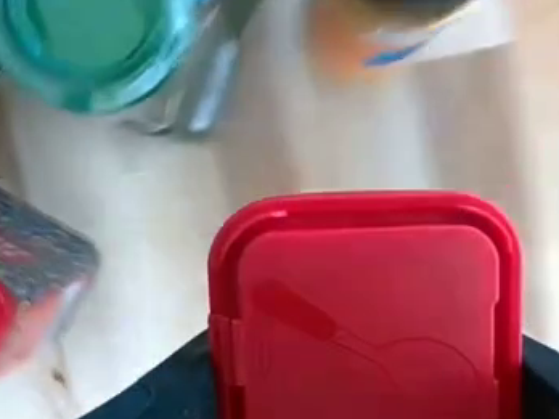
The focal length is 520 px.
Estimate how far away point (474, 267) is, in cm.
7.6
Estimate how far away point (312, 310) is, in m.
0.076
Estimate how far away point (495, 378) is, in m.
0.078
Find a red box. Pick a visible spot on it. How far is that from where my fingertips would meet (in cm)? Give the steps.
Where the fingertips would meet: pixel (359, 336), depth ≈ 10.9 cm
Red box: pixel (367, 334), depth ≈ 7.6 cm
Ahead = object depth − fingertip depth = 7.6 − 10.9 = -3.3 cm
Right of the fingertips ≈ -0.2 cm
Down from the fingertips ≈ -0.6 cm
Distance = √(ahead² + right² + down²) = √((-3.3)² + (-0.2)² + (-0.6)²) = 3.4 cm
